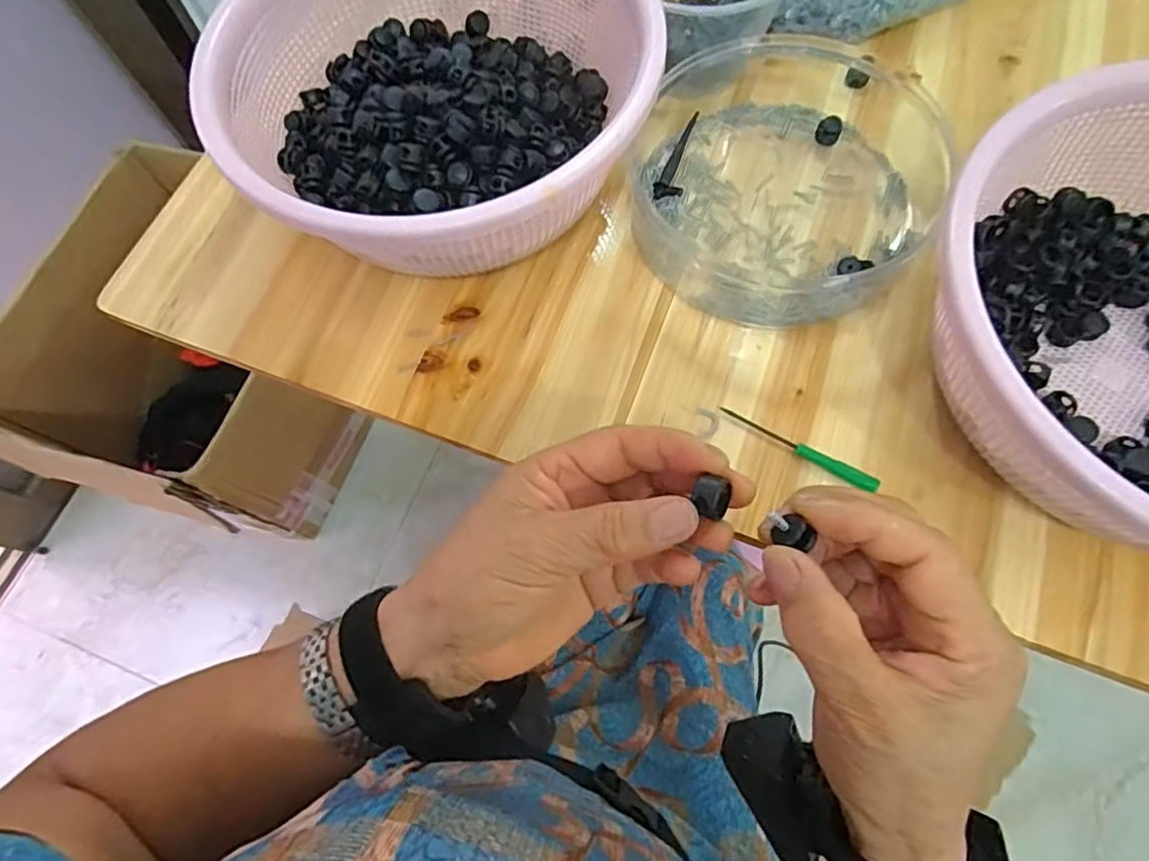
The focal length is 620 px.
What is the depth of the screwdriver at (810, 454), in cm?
37.4
